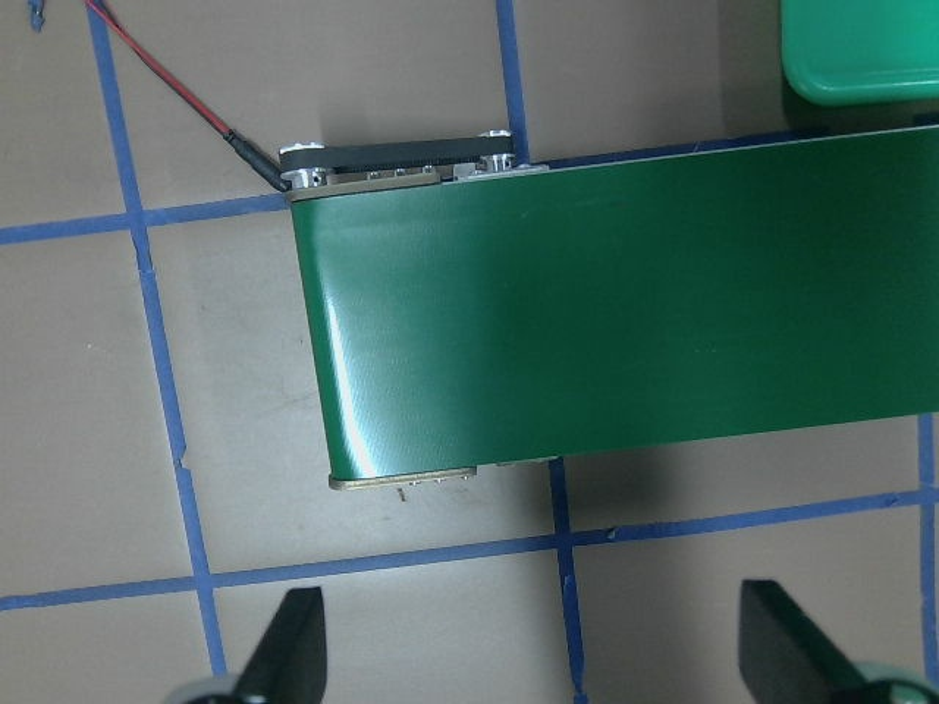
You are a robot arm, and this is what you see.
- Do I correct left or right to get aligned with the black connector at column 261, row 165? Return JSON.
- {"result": "left"}
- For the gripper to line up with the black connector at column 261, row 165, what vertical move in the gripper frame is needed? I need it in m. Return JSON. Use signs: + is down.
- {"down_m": -0.142}
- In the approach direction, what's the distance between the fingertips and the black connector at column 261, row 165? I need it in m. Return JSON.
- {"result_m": 0.264}
